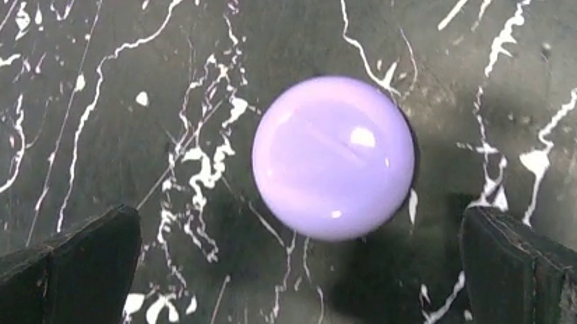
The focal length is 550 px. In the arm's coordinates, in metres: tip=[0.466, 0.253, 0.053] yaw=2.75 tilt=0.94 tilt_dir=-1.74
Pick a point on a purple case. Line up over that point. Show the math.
Purple case: pixel (334, 157)
Spot straight below the gripper: (312, 211)
Error right in the picture ≈ 0.007 m
Error up in the picture ≈ 0.016 m
Picture right, in the arm's axes = (cos(yaw), sin(yaw)) = (cos(2.75), sin(2.75)) = (-0.924, 0.382)
Picture up, in the arm's axes = (-sin(yaw), cos(yaw)) = (-0.382, -0.924)
Move = error right × picture right + error up × picture up = 0.007 × (-0.924, 0.382) + 0.016 × (-0.382, -0.924) = (-0.013, -0.012) m
Goal = tip + move = (0.466, 0.253) + (-0.013, -0.012) = (0.453, 0.241) m
Distance to move = √((-0.013)² + (-0.012)²) = 0.018 m
Lined up already (within 0.02 m)? 0.018 < 0.02, so yes
